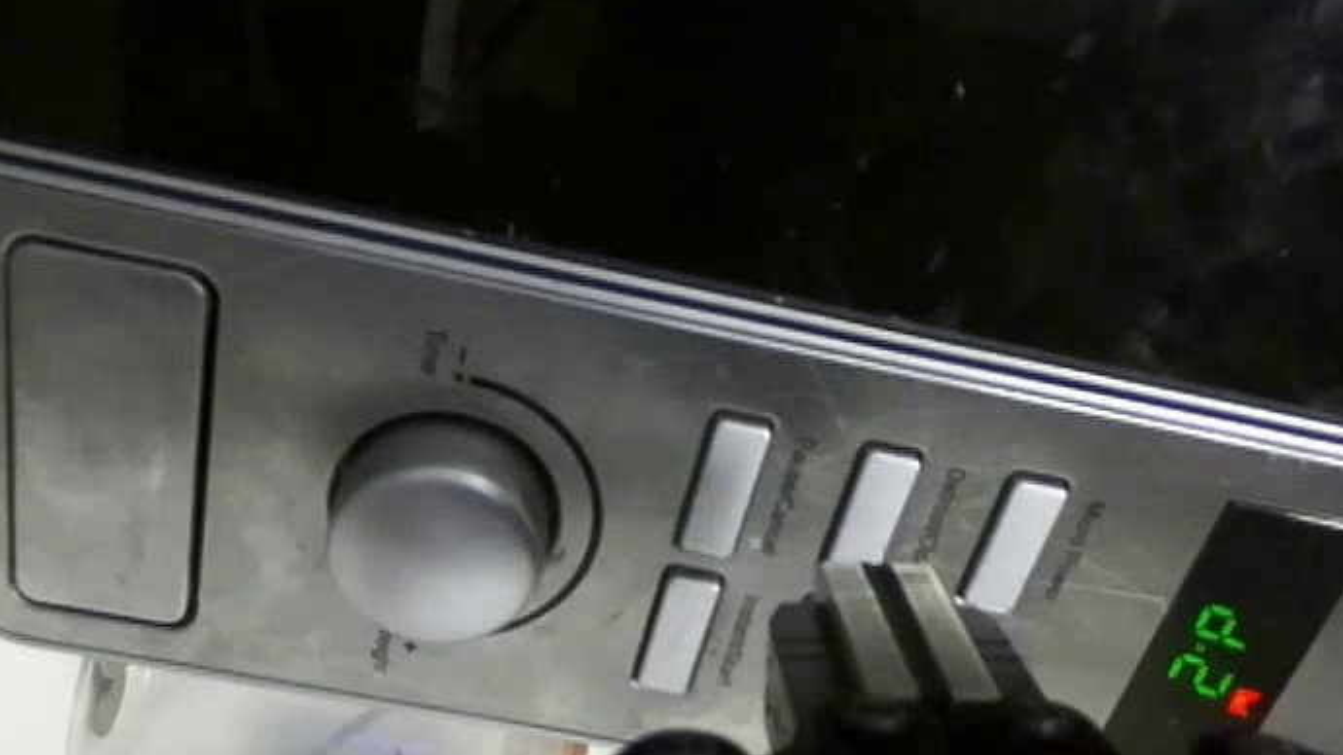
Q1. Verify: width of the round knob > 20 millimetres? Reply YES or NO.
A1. YES

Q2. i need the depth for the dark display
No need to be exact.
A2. approximately 217 millimetres

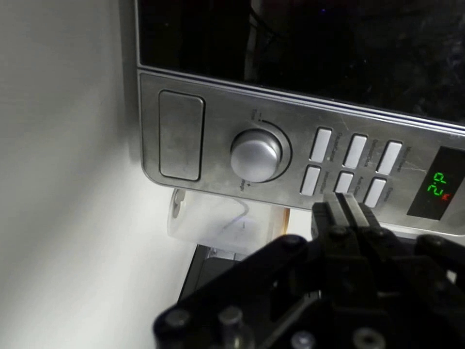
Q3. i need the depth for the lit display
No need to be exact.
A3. approximately 230 millimetres

